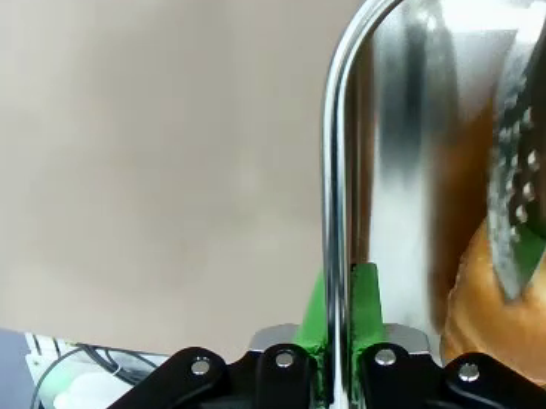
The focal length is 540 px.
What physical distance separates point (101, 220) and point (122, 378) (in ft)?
0.989

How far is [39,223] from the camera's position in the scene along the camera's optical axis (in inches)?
15.85

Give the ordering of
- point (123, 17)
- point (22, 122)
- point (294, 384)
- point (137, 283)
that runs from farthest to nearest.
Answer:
point (137, 283)
point (22, 122)
point (123, 17)
point (294, 384)

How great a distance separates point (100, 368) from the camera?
62.0cm

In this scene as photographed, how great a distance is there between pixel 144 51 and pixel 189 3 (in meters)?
0.044

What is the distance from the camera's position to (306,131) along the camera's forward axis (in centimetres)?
35.8

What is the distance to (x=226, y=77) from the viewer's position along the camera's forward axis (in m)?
0.345

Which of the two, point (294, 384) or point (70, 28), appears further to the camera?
point (70, 28)

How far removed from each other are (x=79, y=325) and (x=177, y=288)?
0.105 meters

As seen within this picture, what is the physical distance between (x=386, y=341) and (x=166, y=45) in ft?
0.912

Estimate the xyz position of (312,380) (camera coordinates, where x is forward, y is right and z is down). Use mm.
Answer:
(106, 7, 36)

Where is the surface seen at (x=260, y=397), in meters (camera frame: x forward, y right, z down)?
(0.098, -0.003, 0.037)

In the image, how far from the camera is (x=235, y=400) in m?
0.104

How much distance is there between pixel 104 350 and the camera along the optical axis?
1.995ft

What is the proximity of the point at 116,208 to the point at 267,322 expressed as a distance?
0.148m

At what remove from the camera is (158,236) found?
39.9 cm

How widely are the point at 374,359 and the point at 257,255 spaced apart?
29.5 centimetres

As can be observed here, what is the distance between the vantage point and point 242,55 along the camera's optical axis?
0.338 m

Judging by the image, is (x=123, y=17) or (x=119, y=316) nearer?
(x=123, y=17)

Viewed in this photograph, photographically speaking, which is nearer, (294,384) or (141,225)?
(294,384)

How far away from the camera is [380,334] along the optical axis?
0.384ft

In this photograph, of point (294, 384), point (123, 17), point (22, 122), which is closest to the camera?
point (294, 384)

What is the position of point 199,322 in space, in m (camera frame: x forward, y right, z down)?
(0.431, -0.061, 0.096)
